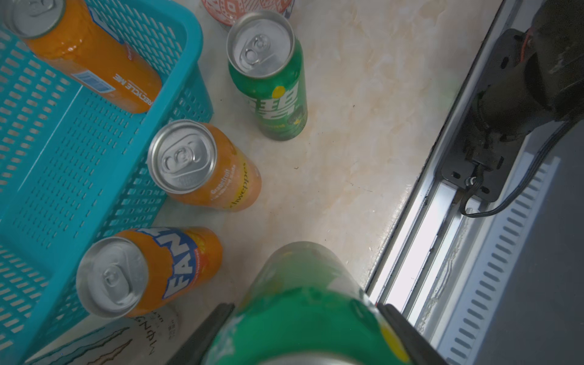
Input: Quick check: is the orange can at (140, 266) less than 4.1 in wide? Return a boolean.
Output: true
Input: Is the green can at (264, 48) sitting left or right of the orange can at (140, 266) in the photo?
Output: right
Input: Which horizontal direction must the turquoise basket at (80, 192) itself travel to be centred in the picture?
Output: right
